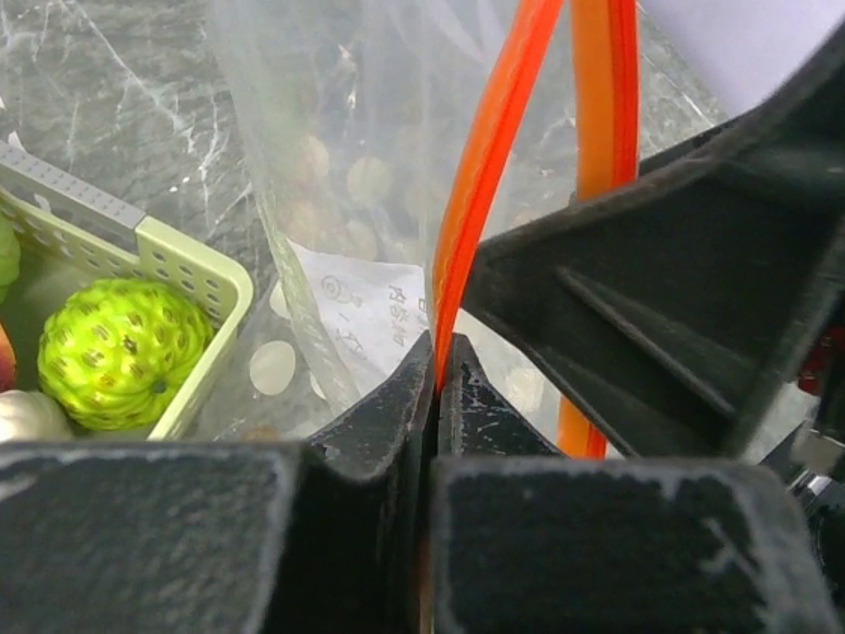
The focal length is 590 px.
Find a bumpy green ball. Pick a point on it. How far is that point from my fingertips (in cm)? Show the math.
Where the fingertips would meet: pixel (476, 351), depth ≈ 14.9 cm
Bumpy green ball: pixel (127, 341), depth ≈ 25.9 cm
Forward = object depth - fingertip depth = 25.9 - 14.9 = 11.0 cm
Right of the fingertips ≈ -15.4 cm
Down from the fingertips ≈ 1.0 cm
Total distance = sqrt(forward^2 + right^2 + down^2) = sqrt(11.0^2 + (-15.4)^2 + 1.0^2) = 19.0 cm
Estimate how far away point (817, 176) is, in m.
0.08
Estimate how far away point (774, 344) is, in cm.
9.9
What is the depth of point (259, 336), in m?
0.35
